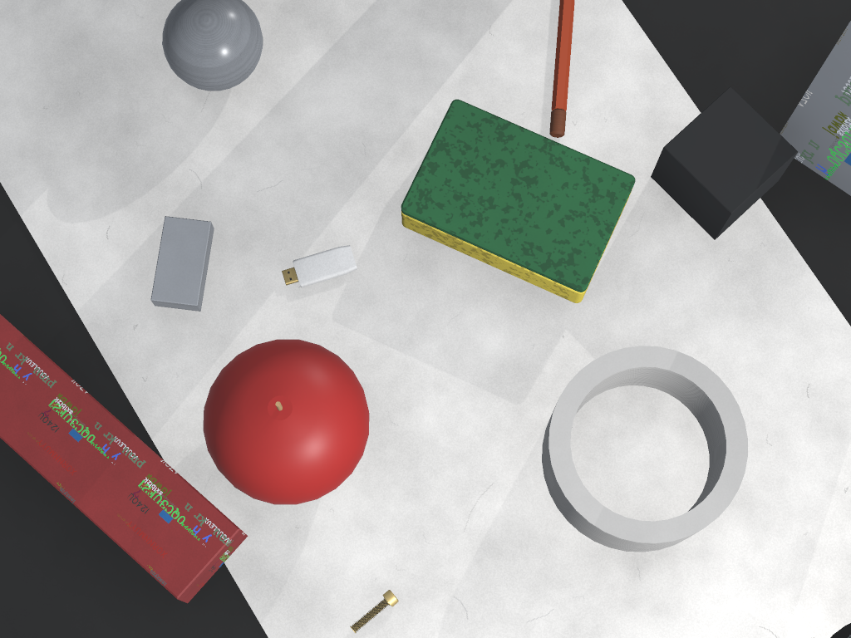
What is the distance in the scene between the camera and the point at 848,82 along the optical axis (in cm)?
75.8

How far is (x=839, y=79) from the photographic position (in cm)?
76.0

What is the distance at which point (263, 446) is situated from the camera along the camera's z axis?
0.756 m

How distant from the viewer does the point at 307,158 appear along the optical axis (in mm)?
864

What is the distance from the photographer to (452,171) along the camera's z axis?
83.1cm

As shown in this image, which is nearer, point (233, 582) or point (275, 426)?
point (275, 426)

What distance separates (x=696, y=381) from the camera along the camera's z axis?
2.583 feet

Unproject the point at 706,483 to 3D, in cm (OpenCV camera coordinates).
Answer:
(14.4, 8.4, 81.9)

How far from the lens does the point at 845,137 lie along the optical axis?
807 mm

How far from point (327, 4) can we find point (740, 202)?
25.4 cm

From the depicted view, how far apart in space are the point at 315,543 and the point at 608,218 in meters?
0.224

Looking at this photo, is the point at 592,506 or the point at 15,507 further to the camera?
the point at 15,507

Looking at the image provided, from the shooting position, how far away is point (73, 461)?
790 mm

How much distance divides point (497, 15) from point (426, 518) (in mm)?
280

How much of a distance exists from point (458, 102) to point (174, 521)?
0.260m

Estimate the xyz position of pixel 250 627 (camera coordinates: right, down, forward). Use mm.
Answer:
(-88, 156, 809)
